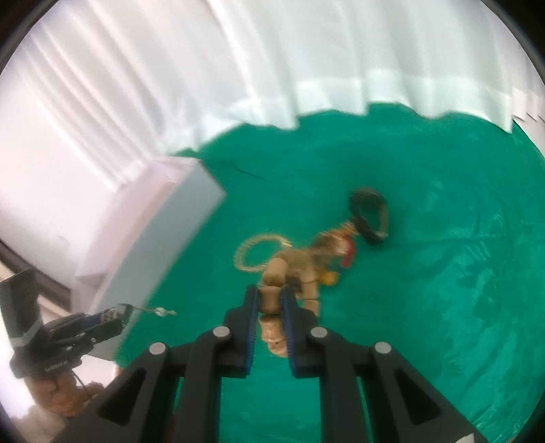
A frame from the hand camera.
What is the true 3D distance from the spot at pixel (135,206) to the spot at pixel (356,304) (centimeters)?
63 centimeters.

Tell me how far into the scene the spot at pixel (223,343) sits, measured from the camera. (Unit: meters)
0.07 meters.

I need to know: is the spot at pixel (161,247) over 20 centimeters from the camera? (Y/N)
Y.

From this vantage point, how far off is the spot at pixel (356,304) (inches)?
8 inches.

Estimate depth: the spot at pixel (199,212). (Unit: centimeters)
39 centimeters.

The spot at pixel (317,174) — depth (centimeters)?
34 centimeters.

